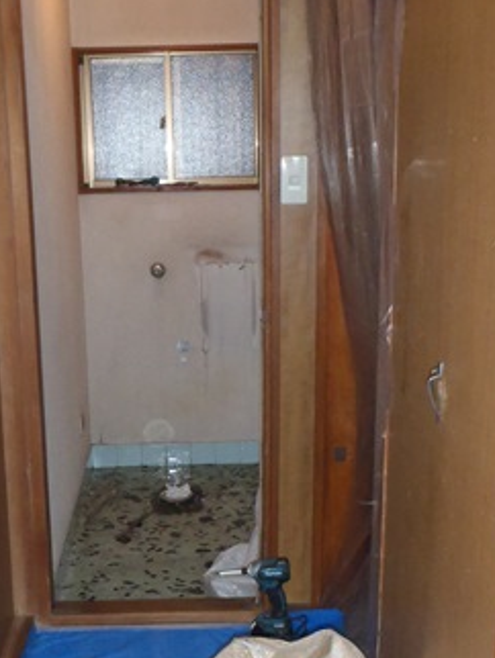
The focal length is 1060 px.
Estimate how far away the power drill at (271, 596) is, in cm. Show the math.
Endpoints: (261, 558), (261, 637)
Physical span ≈ 22.3 cm
Span in the image = 637 - 558 = 79 px
Depth = focal length · physical span / span in the image = 1060 · 22.3 / 79 = 299.2 cm
